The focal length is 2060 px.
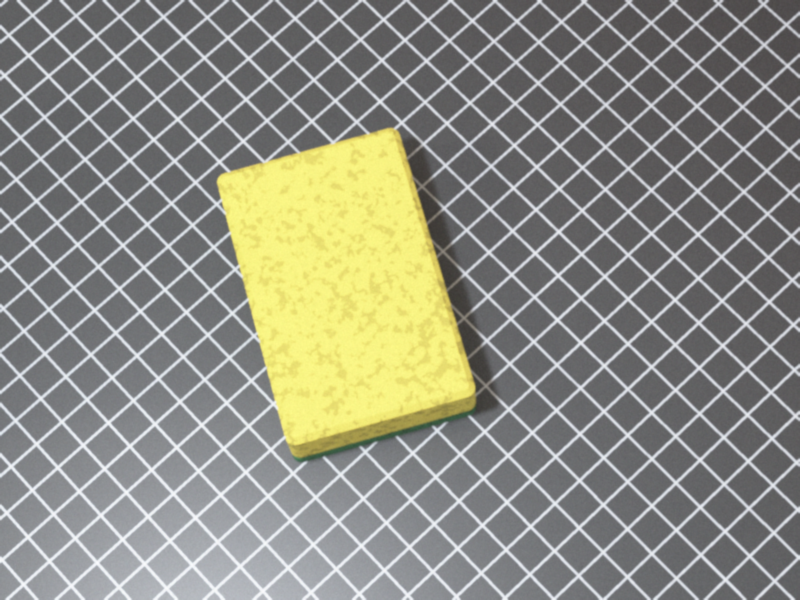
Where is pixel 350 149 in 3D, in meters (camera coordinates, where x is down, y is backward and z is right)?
(-0.050, -0.682, -0.016)

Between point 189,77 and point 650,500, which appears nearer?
point 650,500

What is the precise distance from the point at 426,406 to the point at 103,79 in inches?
6.78

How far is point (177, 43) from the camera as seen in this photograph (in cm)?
72.7

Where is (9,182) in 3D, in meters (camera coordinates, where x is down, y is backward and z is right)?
(-0.041, -0.713, -0.135)

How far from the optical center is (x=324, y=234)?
0.673 metres

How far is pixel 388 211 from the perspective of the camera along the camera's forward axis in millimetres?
675

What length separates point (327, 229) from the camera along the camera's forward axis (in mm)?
674

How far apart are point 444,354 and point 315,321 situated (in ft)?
0.141

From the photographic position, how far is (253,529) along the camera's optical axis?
67.2 centimetres

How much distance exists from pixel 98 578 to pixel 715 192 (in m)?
0.243

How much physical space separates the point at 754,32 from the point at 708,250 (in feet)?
0.270

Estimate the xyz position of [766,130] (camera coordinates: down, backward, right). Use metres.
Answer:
(-0.058, -0.706, 0.125)

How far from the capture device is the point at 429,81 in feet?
2.355

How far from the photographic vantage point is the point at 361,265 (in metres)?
0.669

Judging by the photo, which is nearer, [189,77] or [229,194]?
[229,194]

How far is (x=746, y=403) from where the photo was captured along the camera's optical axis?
0.677m

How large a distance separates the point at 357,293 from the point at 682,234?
0.115 m

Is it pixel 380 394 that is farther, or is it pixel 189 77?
pixel 189 77

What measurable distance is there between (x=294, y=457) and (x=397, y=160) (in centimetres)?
10.3

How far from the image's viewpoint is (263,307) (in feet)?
2.187
